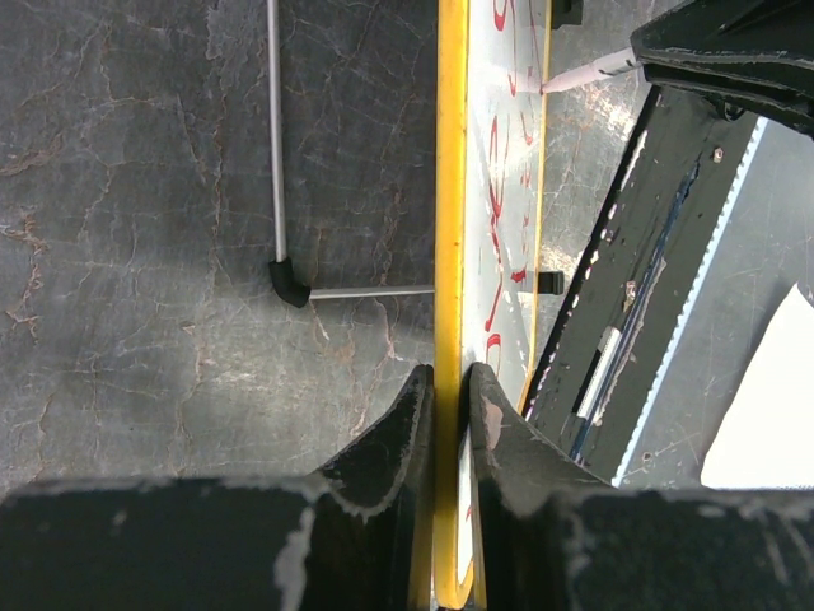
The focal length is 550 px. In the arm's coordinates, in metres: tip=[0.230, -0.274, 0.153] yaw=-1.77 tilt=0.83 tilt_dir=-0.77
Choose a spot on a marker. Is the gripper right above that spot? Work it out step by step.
Marker: pixel (617, 63)
Going straight down, the gripper lands at: (302, 292)
Error right in the image ≈ 0.127 m
Error up in the image ≈ 0.105 m
Image right, in the arm's axes = (cos(yaw), sin(yaw)) = (cos(-1.77), sin(-1.77)) = (-0.198, -0.980)
Image up, in the arm's axes = (-sin(yaw), cos(yaw)) = (0.980, -0.198)
Move = error right × image right + error up × image up = 0.127 × (-0.198, -0.980) + 0.105 × (0.980, -0.198) = (0.078, -0.145) m
New position = tip + move = (0.230, -0.274) + (0.078, -0.145) = (0.308, -0.419) m
Distance to move = √(0.078² + (-0.145)²) = 0.165 m
Lined up (within 0.02 m)? 0.165 ≥ 0.02, so no
